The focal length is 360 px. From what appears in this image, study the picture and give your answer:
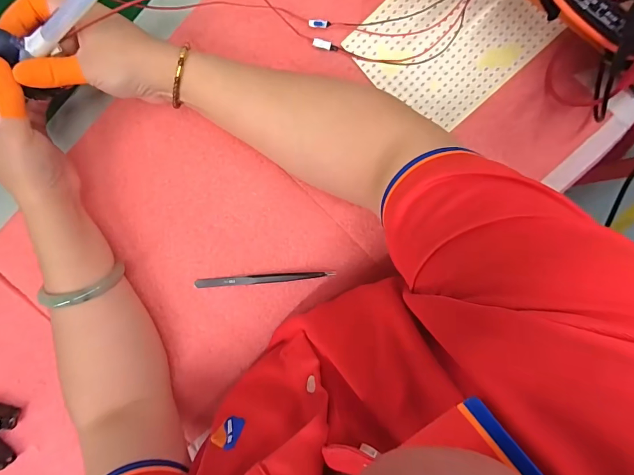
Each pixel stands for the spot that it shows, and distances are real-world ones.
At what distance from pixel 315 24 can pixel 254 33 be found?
0.06m

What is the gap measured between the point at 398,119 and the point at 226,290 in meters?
0.22

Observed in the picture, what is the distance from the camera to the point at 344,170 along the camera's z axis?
284mm

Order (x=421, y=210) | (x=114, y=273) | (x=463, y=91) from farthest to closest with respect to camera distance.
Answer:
(x=463, y=91), (x=114, y=273), (x=421, y=210)

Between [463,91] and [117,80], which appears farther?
[463,91]

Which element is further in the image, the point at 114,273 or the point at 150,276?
the point at 150,276

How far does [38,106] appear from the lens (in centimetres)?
29.2

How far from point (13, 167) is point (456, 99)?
1.211 ft

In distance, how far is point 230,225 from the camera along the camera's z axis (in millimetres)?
340

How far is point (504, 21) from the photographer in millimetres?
332

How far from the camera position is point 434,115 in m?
0.34

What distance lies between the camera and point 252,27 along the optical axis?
1.028 feet

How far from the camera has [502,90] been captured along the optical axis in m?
0.34

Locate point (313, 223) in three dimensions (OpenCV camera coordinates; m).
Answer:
(-0.005, -0.014, 0.345)

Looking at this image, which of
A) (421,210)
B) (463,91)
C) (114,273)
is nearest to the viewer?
(421,210)

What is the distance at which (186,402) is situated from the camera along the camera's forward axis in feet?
1.18

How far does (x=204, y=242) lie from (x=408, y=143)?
0.20 m

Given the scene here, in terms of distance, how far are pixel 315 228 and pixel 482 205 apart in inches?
6.59

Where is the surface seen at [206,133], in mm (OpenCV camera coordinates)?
(-103, -96, 321)

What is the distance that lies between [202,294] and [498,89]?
0.33 meters

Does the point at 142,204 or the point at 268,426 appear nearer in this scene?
the point at 268,426

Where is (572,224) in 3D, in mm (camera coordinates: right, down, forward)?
(119, -6, 180)

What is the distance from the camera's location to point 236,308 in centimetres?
34.9
